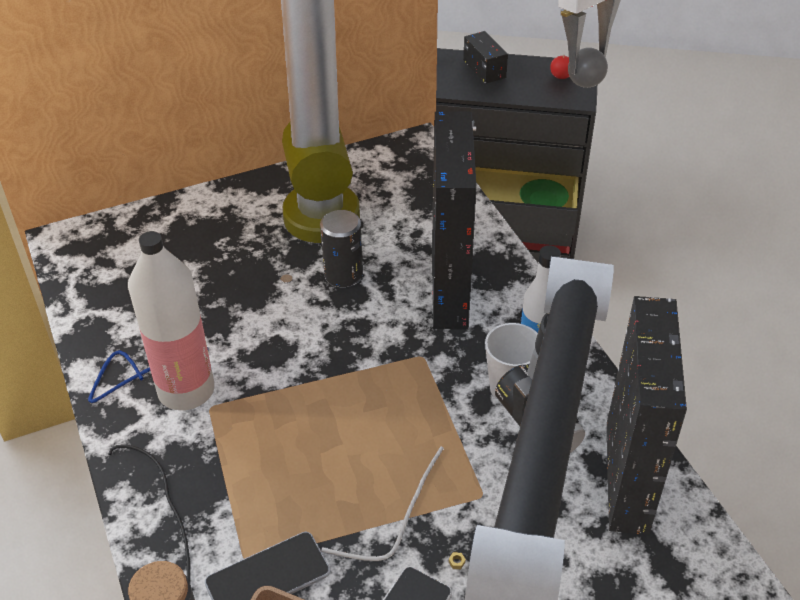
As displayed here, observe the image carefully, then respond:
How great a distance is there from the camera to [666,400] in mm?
1243

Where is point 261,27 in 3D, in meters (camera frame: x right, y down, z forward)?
(-0.237, -0.467, 1.797)

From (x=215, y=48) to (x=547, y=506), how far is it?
116.2 centimetres

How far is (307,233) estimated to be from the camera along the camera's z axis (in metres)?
1.829

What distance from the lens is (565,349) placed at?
108.8cm

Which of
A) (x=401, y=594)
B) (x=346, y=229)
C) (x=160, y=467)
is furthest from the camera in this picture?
(x=346, y=229)

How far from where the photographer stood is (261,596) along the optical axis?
1.323 metres

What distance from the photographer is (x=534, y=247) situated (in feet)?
10.436

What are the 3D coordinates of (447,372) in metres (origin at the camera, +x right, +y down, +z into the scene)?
(0.074, 0.113, 1.636)

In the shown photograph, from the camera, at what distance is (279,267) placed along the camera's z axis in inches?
71.03

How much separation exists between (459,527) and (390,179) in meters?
0.760

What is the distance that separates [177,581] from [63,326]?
2.043 ft

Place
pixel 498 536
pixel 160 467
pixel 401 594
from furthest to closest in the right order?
1. pixel 160 467
2. pixel 401 594
3. pixel 498 536

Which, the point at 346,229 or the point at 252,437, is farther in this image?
the point at 346,229

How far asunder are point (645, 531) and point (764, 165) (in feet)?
7.718

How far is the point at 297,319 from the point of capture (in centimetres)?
171.8

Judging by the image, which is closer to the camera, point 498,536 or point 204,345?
point 498,536

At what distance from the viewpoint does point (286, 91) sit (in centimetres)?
190.5

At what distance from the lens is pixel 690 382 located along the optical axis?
111.22 inches

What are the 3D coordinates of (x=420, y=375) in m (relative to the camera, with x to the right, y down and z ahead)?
(0.032, 0.117, 1.632)

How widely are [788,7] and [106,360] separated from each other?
3.050m

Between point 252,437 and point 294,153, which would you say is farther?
point 294,153

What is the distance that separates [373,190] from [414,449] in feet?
1.951
